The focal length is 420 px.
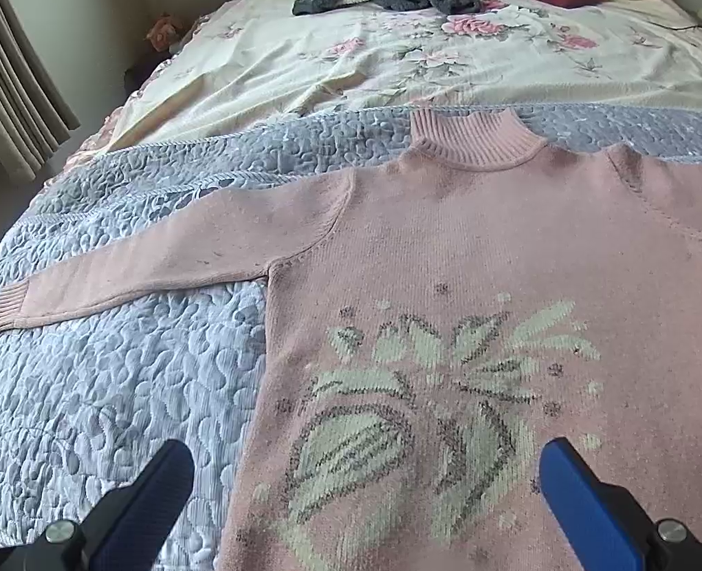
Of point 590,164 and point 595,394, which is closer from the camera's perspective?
point 595,394

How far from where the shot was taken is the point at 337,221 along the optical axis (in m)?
0.45

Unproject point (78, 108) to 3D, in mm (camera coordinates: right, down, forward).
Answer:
(-984, -665, 1199)

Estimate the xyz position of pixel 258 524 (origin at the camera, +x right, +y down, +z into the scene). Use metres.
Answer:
(-0.061, 0.150, 0.234)

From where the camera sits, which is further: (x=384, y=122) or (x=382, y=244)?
(x=384, y=122)

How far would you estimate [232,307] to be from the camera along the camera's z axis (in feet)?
1.27

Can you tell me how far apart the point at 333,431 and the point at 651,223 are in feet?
1.24

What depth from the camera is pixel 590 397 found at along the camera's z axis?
25.8 cm

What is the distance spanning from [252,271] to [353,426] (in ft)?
0.65

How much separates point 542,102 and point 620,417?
0.52m

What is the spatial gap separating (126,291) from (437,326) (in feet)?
1.09

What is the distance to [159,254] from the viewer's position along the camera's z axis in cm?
45.2

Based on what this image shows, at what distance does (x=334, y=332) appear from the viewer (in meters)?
0.34

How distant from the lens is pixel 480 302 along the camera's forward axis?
34.3cm

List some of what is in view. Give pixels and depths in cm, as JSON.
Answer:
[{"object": "grey-blue quilt", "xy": [91, 373], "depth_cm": 34.8}, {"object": "pink knitted sweater", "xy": [495, 359], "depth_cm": 30.0}, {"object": "ribbed collar", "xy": [467, 139], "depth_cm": 53.6}]

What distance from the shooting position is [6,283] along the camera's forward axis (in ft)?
1.62

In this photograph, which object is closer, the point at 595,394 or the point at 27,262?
the point at 595,394

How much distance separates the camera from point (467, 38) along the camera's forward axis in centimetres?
79.0
